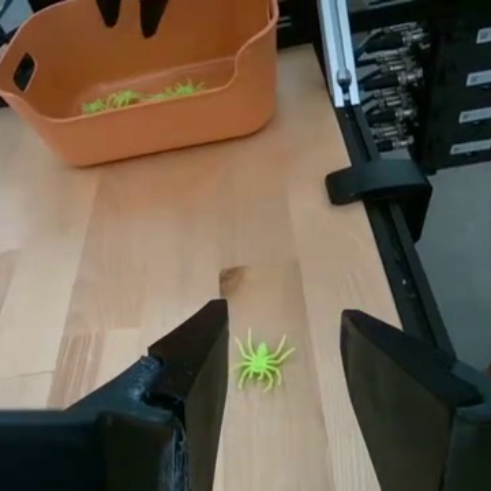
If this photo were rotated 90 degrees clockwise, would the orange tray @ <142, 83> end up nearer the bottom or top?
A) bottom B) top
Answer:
B
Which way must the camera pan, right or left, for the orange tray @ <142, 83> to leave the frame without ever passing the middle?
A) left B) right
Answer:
B
